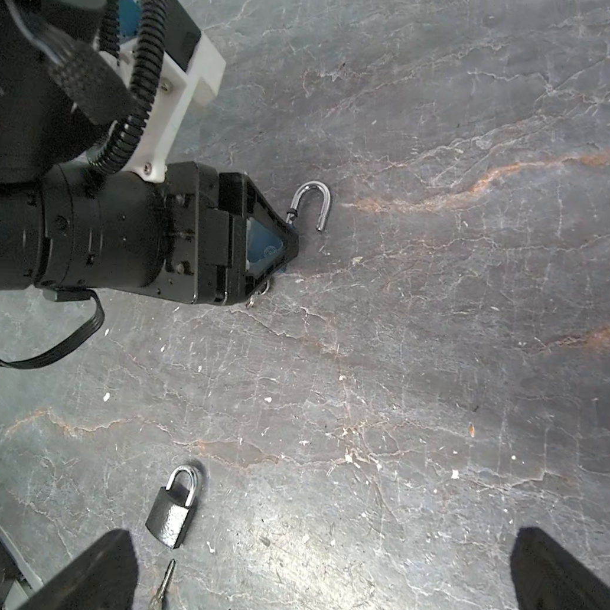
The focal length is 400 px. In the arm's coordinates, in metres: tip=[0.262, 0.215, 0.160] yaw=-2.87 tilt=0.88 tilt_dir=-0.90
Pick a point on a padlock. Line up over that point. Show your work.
Padlock: at (166, 522)
Where the gripper would land: (432, 508)
Offset right in the image ≈ -0.187 m
Offset up in the image ≈ -0.013 m
Image right, in the arm's axes = (cos(yaw), sin(yaw)) = (cos(-2.87), sin(-2.87)) = (-0.963, -0.268)
Image up, in the arm's axes = (-sin(yaw), cos(yaw)) = (0.268, -0.963)
Move = offset right * image right + offset up * image up = -0.187 * (-0.963, -0.268) + (-0.013) * (0.268, -0.963) = (0.177, 0.063) m
New position = tip + move = (0.262, 0.215) + (0.177, 0.063) = (0.439, 0.278) m
Length of the move = sqrt(0.177^2 + 0.063^2) = 0.188 m
Lined up before moving (within 0.02 m)? 0.188 >= 0.02, so no
